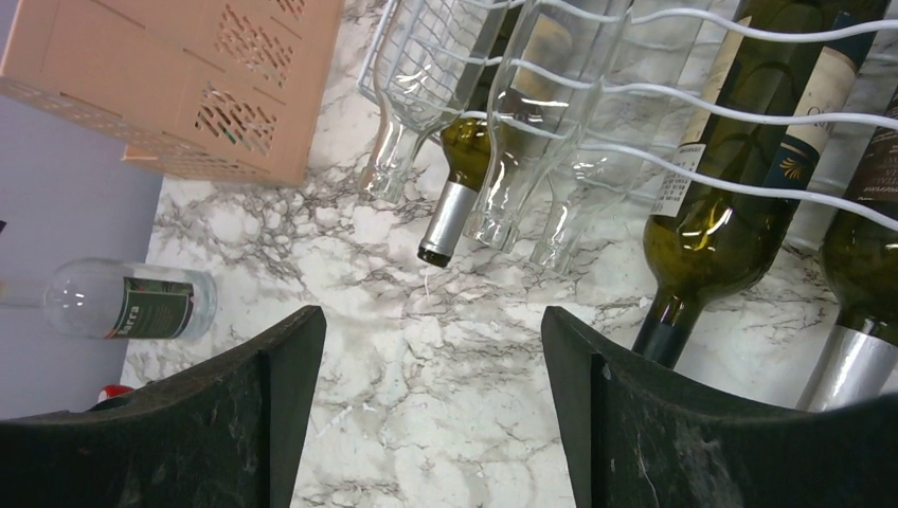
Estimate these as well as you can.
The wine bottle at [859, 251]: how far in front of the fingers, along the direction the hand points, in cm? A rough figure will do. approximately 7 centimetres
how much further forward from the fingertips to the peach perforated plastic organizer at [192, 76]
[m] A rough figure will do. approximately 0.32 metres
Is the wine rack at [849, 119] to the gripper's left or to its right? right
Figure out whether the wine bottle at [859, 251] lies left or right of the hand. right
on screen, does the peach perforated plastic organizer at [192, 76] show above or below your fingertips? above
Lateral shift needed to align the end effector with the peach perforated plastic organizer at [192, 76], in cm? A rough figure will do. 24 centimetres to the left
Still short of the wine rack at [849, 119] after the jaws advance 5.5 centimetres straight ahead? yep
